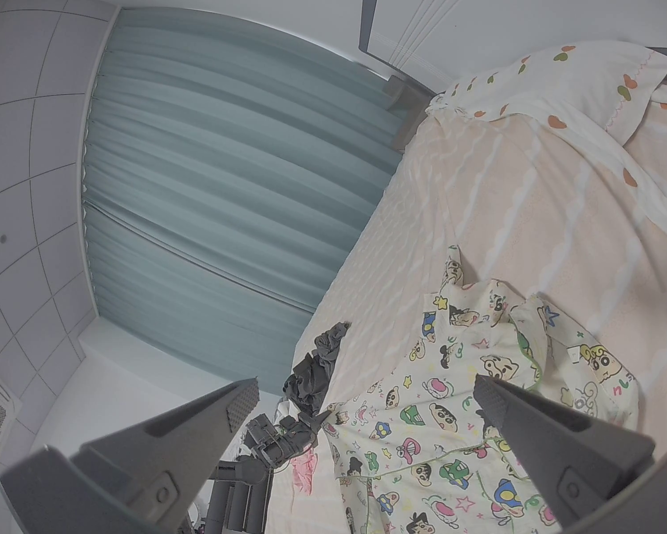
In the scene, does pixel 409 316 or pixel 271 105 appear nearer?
pixel 409 316

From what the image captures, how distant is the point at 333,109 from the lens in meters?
1.262

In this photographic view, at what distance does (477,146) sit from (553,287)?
257 mm

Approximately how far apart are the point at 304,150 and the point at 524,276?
140.6cm

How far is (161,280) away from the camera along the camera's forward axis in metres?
1.902

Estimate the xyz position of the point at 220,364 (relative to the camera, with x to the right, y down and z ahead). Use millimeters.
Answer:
(-1346, 1138, 2470)

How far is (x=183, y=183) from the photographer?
1.459 m

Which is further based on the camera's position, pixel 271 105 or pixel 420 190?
pixel 271 105

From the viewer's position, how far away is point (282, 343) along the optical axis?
2193 millimetres

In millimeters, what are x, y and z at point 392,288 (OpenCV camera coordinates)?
(169, 64, 647)

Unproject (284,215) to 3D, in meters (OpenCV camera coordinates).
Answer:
(-0.337, -0.352, 1.551)

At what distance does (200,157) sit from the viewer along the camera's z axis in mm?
1367

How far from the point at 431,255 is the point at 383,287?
0.259 m

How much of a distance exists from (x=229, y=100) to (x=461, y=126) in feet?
4.739

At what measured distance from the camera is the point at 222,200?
4.962ft

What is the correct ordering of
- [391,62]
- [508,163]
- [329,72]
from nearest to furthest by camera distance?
1. [508,163]
2. [391,62]
3. [329,72]

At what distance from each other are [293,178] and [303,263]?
616 mm

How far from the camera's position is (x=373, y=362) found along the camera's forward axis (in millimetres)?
569

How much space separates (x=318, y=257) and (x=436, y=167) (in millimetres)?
1306

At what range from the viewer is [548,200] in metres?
0.185

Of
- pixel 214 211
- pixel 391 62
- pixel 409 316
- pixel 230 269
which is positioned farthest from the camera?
pixel 230 269

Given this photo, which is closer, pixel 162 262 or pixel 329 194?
pixel 329 194

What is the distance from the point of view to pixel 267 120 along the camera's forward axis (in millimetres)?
1257
